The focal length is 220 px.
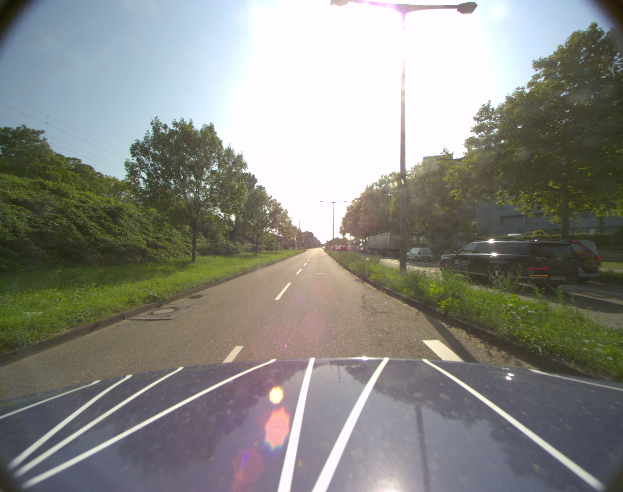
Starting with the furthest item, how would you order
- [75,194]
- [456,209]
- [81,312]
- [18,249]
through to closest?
1. [456,209]
2. [75,194]
3. [18,249]
4. [81,312]

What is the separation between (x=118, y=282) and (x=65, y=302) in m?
2.44

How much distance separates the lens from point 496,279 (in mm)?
4956

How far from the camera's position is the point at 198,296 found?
7.88 meters

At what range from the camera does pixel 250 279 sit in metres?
11.4

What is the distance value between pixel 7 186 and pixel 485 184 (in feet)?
101

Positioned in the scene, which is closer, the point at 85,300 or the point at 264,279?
the point at 85,300

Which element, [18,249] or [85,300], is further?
[18,249]

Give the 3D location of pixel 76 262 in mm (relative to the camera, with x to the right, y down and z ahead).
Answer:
(-11088, 642, 10257)

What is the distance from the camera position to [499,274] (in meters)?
4.78

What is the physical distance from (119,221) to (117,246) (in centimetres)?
449

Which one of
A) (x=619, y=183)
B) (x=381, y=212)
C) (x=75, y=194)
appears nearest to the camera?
(x=619, y=183)

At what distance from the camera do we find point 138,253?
44.9 feet

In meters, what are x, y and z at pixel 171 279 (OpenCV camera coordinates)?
(-5.51, 1.23, 8.57)

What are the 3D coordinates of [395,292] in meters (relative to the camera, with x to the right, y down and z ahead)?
(2.40, 1.28, 6.38)

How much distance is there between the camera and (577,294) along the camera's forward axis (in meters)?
6.70

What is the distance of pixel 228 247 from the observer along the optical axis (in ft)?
88.1

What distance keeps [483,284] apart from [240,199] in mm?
15792

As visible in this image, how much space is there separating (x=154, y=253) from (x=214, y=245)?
8.30 meters

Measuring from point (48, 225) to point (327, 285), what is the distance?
48.9 feet

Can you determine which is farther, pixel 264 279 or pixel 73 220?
pixel 73 220

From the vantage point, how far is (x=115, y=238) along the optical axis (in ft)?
48.0

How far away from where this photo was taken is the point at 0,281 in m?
7.11
